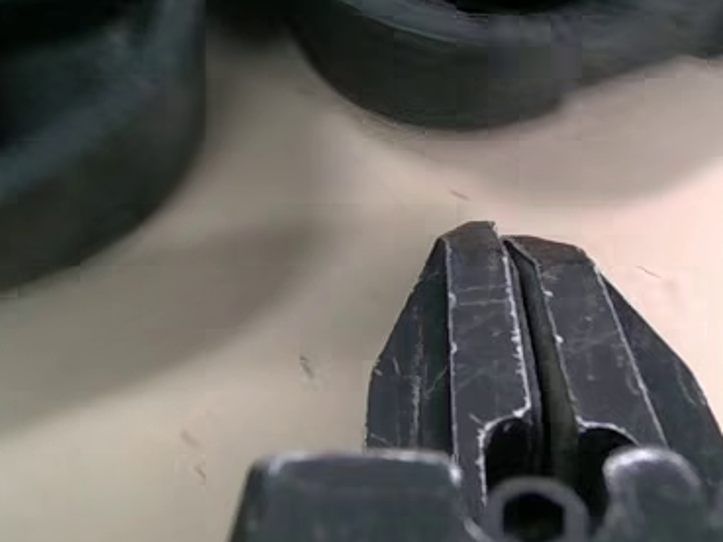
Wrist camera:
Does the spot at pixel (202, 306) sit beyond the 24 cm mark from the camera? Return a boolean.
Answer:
False
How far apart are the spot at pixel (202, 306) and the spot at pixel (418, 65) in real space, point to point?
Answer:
4.1 cm.
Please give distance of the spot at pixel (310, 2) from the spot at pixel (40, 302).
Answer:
5.1 cm.
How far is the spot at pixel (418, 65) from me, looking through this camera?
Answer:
9.3 cm.
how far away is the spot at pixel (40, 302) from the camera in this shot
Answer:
10.3 cm.
